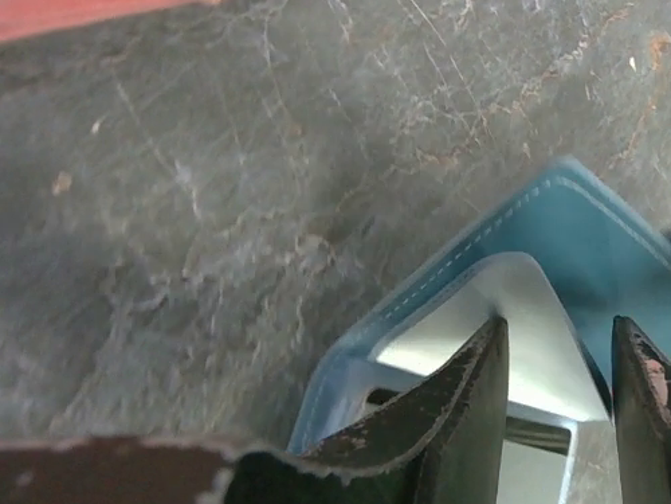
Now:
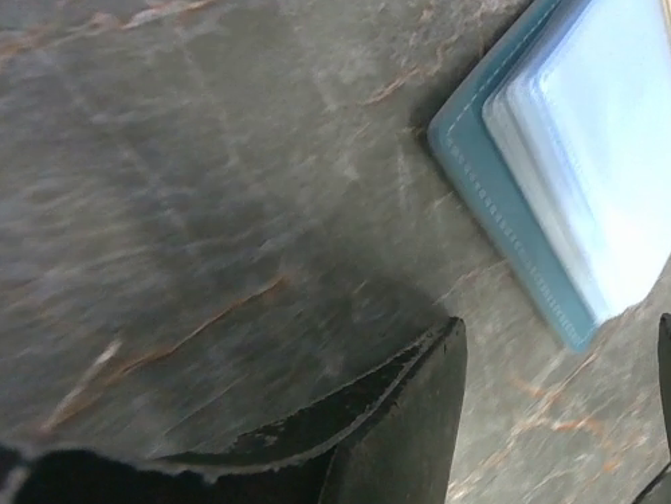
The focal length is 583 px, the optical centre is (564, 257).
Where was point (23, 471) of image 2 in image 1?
on the gripper
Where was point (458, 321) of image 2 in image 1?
on the gripper
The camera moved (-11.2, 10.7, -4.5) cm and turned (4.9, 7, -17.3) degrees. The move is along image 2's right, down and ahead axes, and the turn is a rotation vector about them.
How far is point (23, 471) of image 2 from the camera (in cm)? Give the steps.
Match in image 1: it moves with the camera, so can't triangulate
Depth by eye ≈ 3.3 cm
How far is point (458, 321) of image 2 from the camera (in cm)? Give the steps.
Match in image 1: it moves with the camera, so can't triangulate
Depth by eye ≈ 14.2 cm
